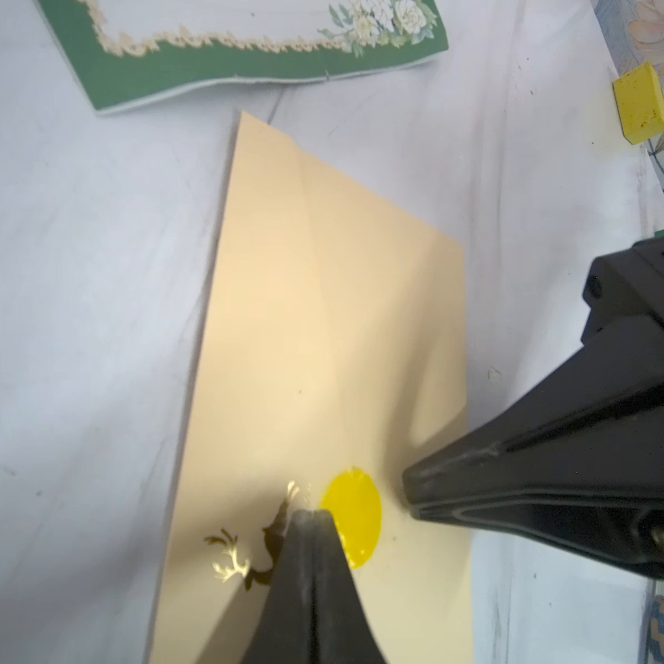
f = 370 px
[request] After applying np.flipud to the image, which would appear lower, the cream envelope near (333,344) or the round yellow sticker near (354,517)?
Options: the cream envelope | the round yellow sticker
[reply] the cream envelope
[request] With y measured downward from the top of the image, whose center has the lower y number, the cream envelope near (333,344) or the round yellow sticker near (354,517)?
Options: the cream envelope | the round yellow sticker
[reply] the cream envelope
